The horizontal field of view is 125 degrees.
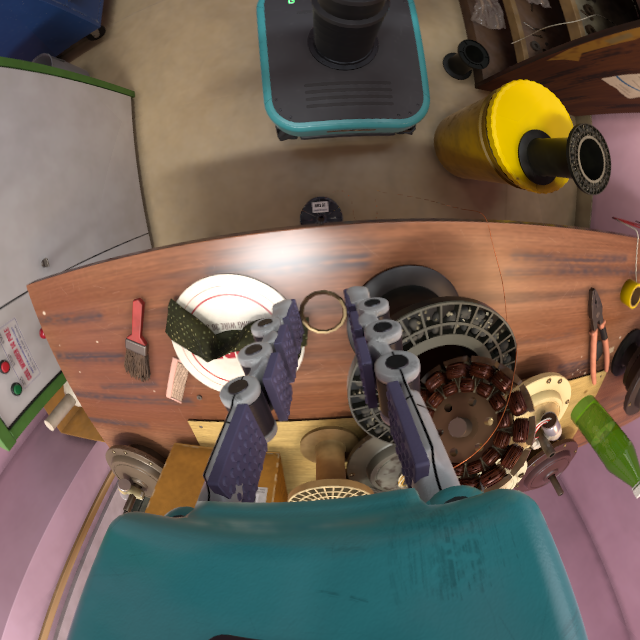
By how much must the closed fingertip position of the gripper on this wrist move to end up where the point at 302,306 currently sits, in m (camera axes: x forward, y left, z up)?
(0.014, 0.011, 0.011)

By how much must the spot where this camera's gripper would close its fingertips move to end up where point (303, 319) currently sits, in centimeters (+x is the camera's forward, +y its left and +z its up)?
(1.7, 1.1, 0.4)

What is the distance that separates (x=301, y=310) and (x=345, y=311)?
25mm

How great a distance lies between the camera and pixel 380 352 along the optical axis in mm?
101

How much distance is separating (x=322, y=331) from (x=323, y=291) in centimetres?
2.5

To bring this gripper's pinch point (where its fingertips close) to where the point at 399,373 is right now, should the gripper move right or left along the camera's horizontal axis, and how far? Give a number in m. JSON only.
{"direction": "right", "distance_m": 0.023}

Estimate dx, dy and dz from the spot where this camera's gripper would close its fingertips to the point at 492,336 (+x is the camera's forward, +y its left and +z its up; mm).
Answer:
(54, -135, -9)

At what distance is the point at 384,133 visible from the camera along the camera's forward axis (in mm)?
790

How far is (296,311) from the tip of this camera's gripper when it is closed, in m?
0.019

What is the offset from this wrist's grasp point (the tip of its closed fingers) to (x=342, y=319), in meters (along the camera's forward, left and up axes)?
(0.017, -0.011, 0.004)

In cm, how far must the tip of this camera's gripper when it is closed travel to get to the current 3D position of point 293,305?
2.1

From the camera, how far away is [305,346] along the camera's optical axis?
0.349 metres

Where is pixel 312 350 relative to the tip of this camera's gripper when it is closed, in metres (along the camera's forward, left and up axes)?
(0.201, 0.011, -0.033)

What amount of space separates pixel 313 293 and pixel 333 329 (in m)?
0.025

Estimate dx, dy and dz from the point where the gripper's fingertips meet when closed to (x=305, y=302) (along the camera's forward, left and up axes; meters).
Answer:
(0.013, 0.010, 0.013)

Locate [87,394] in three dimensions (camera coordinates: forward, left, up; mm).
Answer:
(403, 422, -135)

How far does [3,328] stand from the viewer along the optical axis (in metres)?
0.367

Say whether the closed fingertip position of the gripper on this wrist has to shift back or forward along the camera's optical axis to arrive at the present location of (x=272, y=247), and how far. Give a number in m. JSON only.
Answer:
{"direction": "forward", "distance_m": 0.145}

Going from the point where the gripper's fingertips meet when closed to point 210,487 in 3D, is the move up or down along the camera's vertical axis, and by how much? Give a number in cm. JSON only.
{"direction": "down", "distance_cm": 4.0}

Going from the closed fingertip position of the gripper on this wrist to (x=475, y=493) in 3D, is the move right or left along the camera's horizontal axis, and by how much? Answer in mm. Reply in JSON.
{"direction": "right", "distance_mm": 30}
